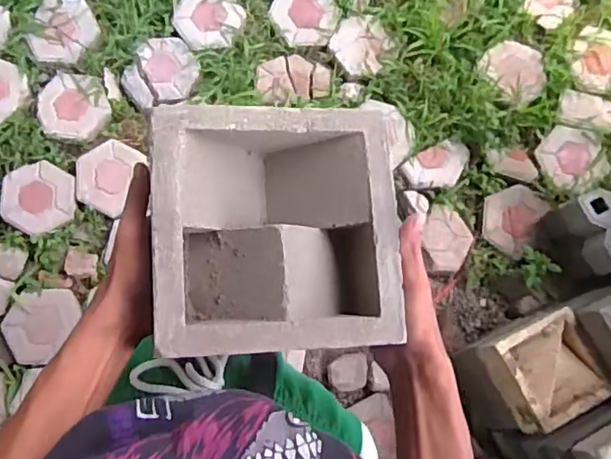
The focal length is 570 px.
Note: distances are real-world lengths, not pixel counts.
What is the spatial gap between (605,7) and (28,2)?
5.418 feet

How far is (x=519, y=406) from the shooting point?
4.041 feet

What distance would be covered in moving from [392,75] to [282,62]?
314 millimetres

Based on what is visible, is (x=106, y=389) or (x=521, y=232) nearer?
(x=106, y=389)

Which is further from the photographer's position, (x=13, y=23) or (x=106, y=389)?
(x=13, y=23)

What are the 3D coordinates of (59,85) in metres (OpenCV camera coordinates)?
(-0.693, -0.404, 1.566)

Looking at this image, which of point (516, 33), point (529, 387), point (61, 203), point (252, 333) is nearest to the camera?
point (252, 333)

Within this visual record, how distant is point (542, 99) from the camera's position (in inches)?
66.00

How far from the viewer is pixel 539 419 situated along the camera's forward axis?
3.926ft

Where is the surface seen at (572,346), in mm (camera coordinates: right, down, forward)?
(574, 252, 1268)

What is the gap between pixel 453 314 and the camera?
5.155ft

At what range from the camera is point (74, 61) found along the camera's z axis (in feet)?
5.202

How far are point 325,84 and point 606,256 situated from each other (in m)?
0.855

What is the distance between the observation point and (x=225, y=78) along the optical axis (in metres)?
1.604

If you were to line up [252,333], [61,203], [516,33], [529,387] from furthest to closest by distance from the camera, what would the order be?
[516,33] → [61,203] → [529,387] → [252,333]

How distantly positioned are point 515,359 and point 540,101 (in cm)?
80.4

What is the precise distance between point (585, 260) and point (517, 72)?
0.551m

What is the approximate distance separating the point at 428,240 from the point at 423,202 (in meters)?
0.112

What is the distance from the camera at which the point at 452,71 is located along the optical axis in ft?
5.362

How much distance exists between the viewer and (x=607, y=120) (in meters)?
1.677

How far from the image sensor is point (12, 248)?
4.832 feet

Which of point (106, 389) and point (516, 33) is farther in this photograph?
point (516, 33)

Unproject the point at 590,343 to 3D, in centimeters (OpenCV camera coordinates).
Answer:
(60.5, 24.3, 125.5)
